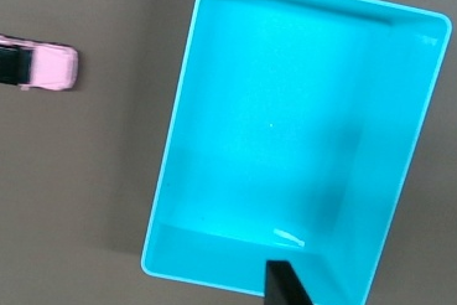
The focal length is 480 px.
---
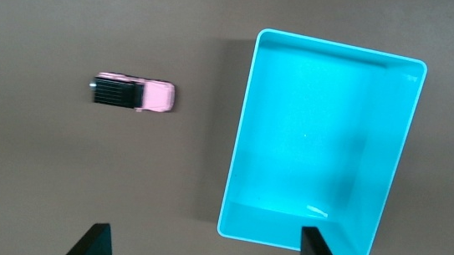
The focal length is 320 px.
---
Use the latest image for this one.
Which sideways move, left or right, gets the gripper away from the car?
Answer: right
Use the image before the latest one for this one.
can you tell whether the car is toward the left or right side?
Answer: left
